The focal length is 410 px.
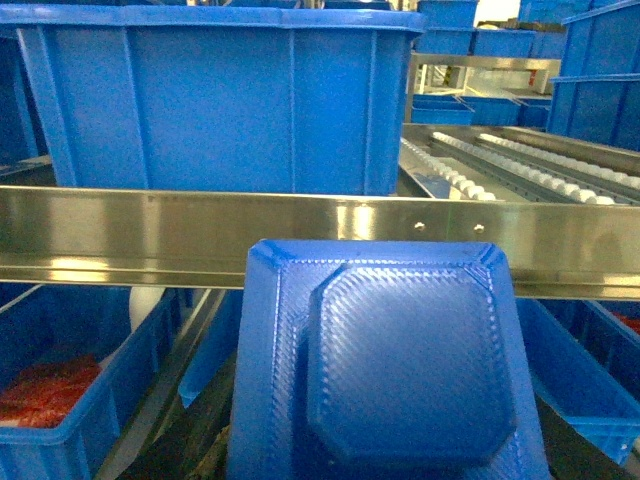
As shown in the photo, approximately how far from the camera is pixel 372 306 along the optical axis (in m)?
0.062

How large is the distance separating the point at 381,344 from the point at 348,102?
0.319 metres

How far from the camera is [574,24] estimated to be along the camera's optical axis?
1.079m

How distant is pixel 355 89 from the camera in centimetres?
34.2

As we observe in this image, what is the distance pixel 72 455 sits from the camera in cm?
63.3

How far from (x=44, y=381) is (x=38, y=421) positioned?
0.469ft

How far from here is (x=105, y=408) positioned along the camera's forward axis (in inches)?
28.07

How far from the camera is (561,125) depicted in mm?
1158

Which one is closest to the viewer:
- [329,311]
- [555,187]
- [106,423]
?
[329,311]

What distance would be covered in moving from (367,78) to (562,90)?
1.070 meters

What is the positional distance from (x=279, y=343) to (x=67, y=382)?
1059 millimetres

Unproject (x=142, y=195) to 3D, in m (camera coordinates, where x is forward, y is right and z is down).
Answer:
(0.348, -0.161, -0.047)

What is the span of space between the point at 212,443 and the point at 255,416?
0.011 meters

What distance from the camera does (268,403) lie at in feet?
0.198

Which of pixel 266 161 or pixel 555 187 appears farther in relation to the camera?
pixel 555 187

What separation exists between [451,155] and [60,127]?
36.57 inches

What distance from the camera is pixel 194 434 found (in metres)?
0.065

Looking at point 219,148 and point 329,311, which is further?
point 219,148

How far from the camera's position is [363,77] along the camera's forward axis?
339 mm

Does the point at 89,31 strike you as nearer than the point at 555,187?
Yes

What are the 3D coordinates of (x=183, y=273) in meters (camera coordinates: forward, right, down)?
(0.377, -0.136, 0.022)

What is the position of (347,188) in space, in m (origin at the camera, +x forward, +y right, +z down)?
(0.380, 0.017, -0.058)

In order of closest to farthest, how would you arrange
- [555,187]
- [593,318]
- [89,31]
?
1. [89,31]
2. [555,187]
3. [593,318]
